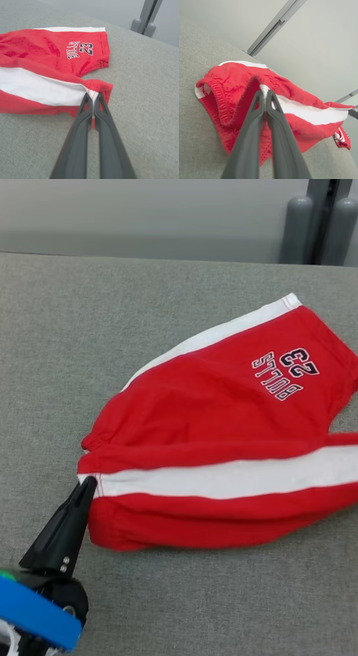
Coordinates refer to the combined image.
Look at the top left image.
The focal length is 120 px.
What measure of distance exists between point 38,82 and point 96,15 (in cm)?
66.6

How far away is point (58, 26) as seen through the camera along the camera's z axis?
1.133 ft

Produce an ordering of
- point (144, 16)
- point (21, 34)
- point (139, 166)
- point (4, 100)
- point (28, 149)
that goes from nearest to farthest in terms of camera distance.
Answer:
point (4, 100) → point (139, 166) → point (28, 149) → point (21, 34) → point (144, 16)

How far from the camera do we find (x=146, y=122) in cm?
20.6

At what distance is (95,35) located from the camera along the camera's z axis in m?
0.309

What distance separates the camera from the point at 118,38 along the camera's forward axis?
1.043 feet

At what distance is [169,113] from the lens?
212mm

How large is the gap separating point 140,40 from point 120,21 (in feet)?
1.209

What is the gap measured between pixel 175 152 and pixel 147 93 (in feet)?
0.350

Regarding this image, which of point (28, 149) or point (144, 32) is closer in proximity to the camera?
point (28, 149)

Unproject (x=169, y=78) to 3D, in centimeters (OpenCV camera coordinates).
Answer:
(16.8, -2.4, 24.8)

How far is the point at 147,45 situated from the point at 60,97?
27.9cm

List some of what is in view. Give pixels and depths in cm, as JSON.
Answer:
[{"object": "garment", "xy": [10, 82], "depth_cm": 13.8}]

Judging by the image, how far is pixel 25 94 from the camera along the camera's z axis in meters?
0.130

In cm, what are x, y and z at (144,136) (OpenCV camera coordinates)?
(8.9, 7.7, 19.6)

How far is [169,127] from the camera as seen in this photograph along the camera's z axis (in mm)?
201

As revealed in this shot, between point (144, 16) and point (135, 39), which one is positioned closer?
point (135, 39)

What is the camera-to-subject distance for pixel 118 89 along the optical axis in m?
0.237
